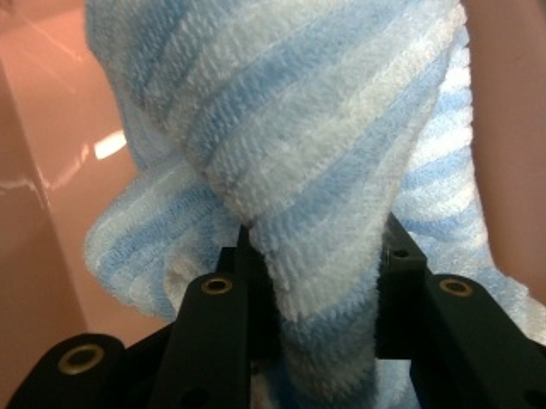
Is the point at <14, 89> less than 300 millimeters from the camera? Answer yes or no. Yes
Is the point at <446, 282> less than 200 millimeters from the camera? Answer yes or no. Yes
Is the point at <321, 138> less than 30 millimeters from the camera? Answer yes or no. No
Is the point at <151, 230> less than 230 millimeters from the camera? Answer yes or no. Yes
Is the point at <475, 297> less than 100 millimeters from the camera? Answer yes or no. Yes
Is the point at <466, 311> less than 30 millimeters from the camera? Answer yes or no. No
